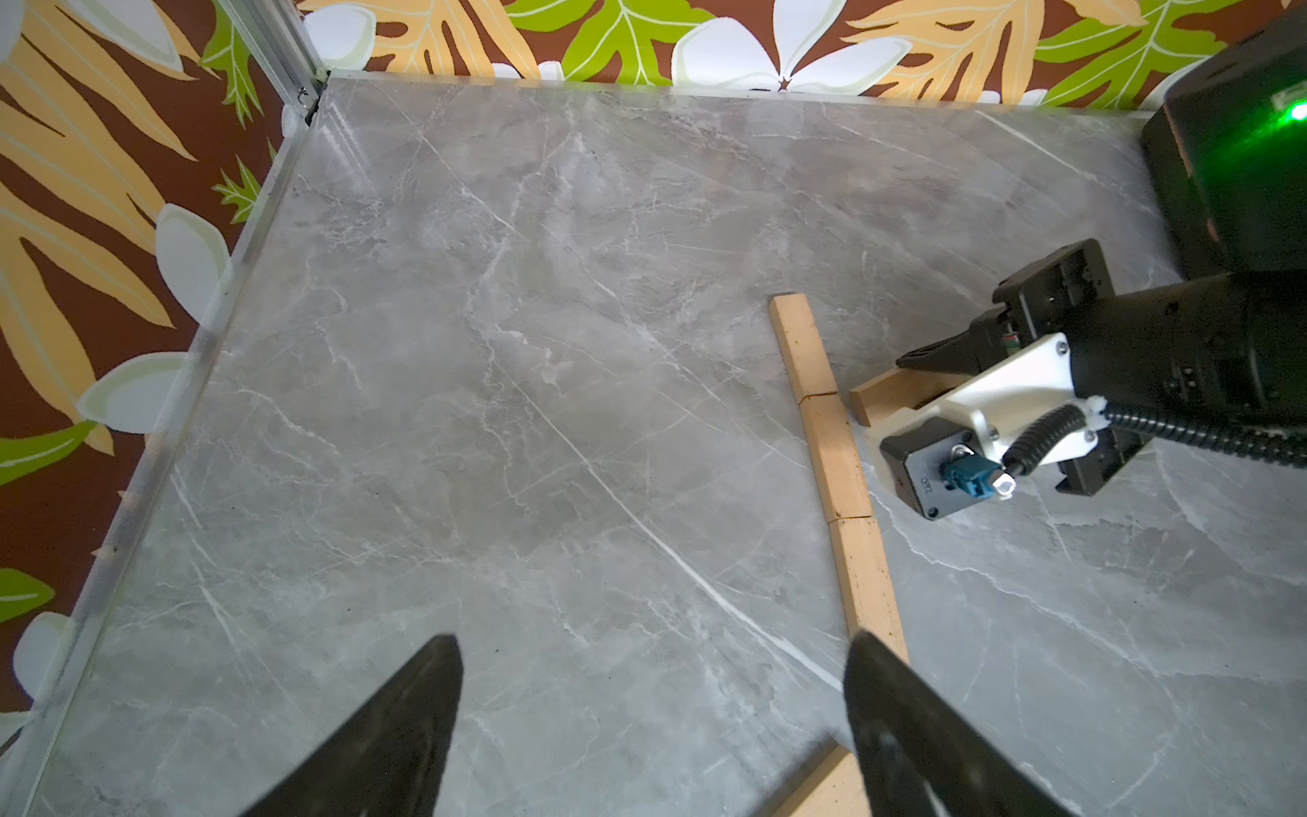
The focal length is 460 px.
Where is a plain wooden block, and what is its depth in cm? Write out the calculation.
Position in the image: (855, 534)
Endpoints: (842, 597), (892, 586)
Size in pixels = sqrt((892 - 842)^2 + (597 - 586)^2) = 51 px
Physical size ≈ 2.9 cm
Distance from the camera = focal length * physical size / size in pixels = 460 * 2.9 / 51 = 26.2 cm
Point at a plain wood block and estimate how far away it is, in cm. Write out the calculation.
Position in the image: (792, 313)
Endpoints: (786, 295), (816, 394)
Size in pixels = sqrt((816 - 786)^2 + (394 - 295)^2) = 103 px
Physical size ≈ 7.3 cm
Distance from the camera = focal length * physical size / size in pixels = 460 * 7.3 / 103 = 32.6 cm
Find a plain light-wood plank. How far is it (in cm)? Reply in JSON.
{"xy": [841, 778], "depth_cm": 22.3}
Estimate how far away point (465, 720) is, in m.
0.236
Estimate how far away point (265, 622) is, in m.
0.249
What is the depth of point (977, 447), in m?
0.192
